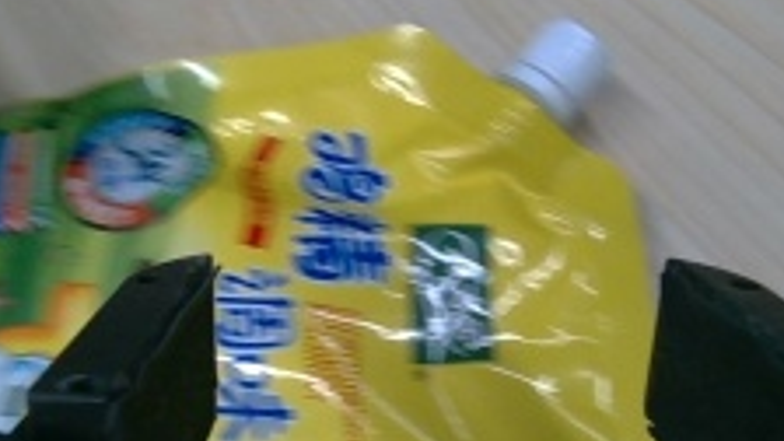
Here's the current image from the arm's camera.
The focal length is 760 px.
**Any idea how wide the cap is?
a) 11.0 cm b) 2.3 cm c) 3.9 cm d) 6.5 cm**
b

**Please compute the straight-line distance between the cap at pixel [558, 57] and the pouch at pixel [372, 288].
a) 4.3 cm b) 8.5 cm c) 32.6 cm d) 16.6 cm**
b

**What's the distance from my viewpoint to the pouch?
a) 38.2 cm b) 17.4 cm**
b

